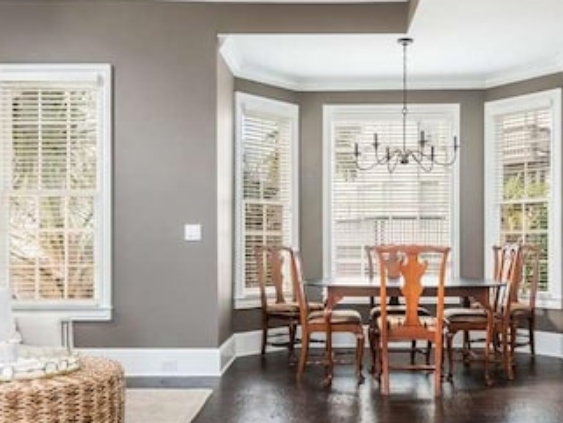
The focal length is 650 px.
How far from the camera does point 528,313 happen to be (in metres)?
5.65

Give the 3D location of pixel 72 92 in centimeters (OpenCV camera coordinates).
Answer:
(-168, -96, 538)

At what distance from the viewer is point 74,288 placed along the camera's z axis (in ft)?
17.6

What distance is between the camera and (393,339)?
457cm

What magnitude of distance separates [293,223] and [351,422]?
310 centimetres

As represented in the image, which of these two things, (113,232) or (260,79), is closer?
(113,232)

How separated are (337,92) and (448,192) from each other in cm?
158

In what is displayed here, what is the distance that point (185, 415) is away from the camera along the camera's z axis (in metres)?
4.08

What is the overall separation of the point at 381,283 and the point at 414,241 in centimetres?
249

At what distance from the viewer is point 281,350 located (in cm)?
636

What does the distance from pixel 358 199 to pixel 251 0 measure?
2471mm

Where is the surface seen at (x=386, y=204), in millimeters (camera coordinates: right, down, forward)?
(1127, -74, 6893)

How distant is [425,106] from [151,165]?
306 centimetres

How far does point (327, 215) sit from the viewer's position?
22.5 ft

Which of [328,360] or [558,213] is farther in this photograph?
[558,213]

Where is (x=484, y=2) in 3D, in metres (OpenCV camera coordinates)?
(1.44, -1.48, 4.55)

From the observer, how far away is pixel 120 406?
3297mm

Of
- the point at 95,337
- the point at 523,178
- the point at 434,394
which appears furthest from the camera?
the point at 523,178

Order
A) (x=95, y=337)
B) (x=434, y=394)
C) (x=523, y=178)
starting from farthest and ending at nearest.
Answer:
(x=523, y=178) → (x=95, y=337) → (x=434, y=394)

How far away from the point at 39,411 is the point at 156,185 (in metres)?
2.66

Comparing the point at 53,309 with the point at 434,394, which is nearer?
the point at 434,394

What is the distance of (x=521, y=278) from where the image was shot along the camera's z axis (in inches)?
229

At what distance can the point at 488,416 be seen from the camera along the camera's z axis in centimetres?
394
